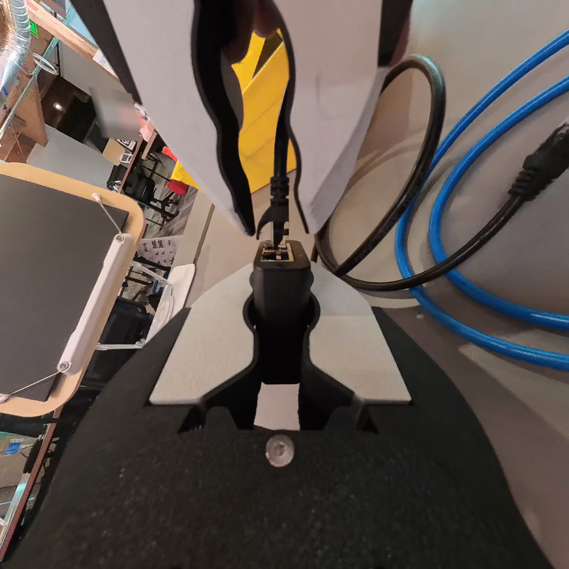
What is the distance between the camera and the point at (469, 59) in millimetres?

about 172 millimetres

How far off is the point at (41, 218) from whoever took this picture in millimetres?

about 358 millimetres

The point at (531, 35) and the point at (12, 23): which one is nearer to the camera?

the point at (531, 35)

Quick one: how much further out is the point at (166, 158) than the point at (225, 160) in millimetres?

about 4537 millimetres

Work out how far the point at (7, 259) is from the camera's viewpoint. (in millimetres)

about 342 millimetres

